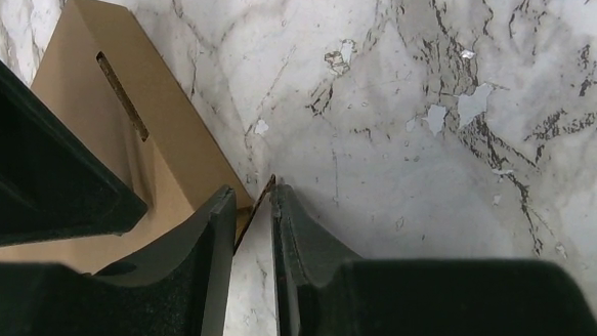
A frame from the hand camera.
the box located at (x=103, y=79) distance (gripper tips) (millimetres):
82
